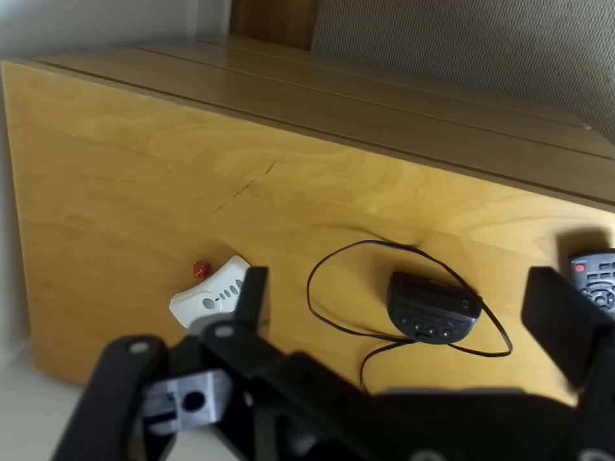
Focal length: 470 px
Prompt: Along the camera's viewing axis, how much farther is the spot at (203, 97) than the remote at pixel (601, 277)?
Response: Approx. 9.6 centimetres

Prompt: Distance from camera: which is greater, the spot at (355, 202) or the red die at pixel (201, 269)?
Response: The red die at pixel (201, 269)

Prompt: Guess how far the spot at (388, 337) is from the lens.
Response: Approx. 57.3 centimetres

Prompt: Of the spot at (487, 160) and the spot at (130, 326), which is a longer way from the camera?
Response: The spot at (130, 326)

